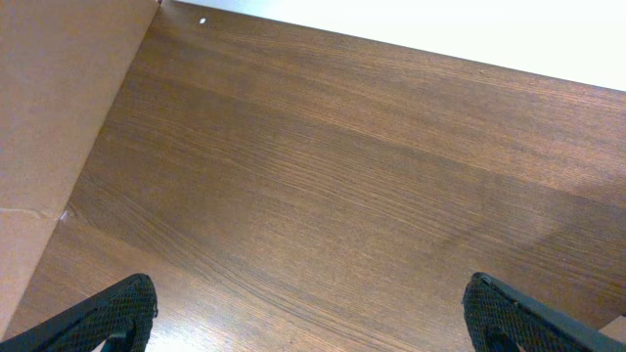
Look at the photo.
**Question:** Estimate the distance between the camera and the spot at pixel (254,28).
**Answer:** about 536 mm

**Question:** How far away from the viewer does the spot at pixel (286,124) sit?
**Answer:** about 486 mm

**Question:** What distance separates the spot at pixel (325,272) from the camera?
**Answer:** about 429 mm

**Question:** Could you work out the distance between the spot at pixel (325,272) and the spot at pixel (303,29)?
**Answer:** about 380 mm

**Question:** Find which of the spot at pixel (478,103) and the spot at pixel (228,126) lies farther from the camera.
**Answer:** the spot at pixel (228,126)

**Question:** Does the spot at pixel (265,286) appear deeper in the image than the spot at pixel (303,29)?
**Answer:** no

